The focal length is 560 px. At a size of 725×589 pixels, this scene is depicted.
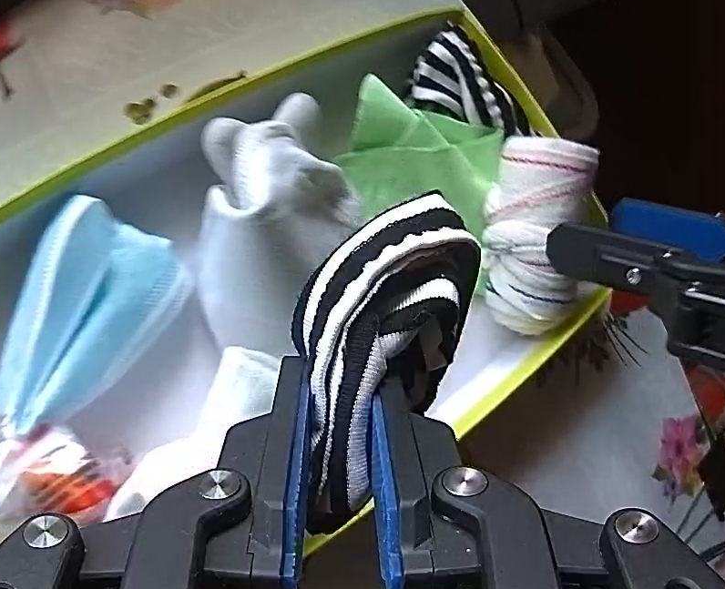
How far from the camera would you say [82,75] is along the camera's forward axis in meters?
0.208

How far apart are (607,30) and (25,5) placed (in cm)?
81.9

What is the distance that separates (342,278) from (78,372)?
0.351ft

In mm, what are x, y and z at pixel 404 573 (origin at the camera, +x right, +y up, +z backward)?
(6, -39, -71)

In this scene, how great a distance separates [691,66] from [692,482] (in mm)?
694

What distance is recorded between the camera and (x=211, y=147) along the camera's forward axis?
186 mm

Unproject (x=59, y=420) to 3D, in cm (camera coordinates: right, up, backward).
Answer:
(-9.9, -4.4, -16.3)

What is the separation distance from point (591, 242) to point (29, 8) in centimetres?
26.1

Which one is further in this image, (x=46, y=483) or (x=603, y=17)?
(x=603, y=17)

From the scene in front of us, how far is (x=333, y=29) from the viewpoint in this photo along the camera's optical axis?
0.253 metres

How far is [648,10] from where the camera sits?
0.691 metres

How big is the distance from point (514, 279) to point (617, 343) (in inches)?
3.99

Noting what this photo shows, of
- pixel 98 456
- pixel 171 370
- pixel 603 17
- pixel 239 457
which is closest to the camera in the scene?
pixel 239 457

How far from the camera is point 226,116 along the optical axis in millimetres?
205

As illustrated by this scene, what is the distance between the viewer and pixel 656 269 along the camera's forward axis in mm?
153

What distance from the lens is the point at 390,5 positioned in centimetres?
26.7

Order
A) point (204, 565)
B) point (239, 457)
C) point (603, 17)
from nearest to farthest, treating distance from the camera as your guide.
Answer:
point (204, 565)
point (239, 457)
point (603, 17)

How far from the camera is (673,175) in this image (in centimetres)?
85.5

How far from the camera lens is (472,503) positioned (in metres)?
0.078

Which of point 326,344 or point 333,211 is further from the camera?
point 333,211

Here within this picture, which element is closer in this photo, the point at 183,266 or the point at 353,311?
the point at 353,311

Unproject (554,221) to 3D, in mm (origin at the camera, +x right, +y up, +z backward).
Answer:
(74, 27, -205)

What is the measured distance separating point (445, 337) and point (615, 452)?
196mm
